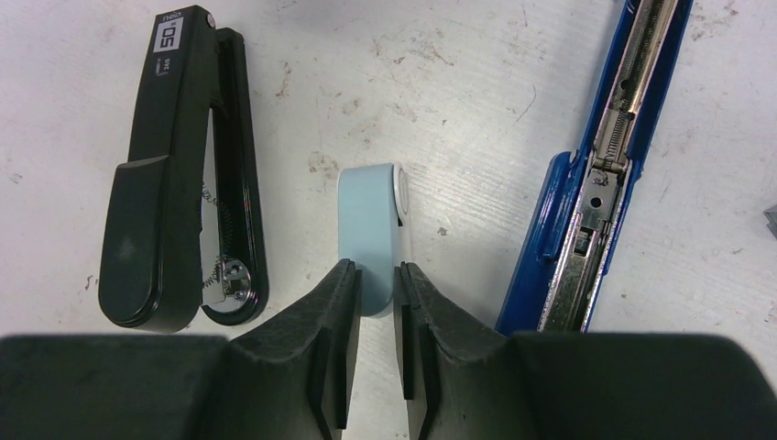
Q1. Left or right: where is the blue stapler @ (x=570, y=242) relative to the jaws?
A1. Right, that's it.

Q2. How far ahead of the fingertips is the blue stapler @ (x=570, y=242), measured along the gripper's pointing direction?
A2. Roughly 0.3 inches.

